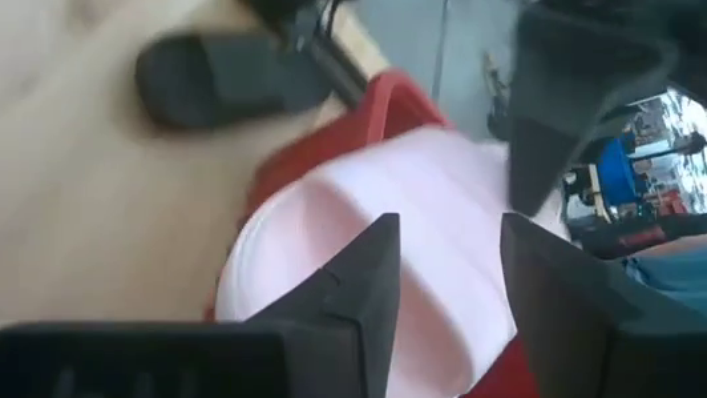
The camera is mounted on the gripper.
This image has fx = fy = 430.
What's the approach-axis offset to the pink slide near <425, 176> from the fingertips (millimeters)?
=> 73
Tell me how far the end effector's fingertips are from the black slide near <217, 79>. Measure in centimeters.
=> 38.0
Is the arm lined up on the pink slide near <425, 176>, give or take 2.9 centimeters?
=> yes
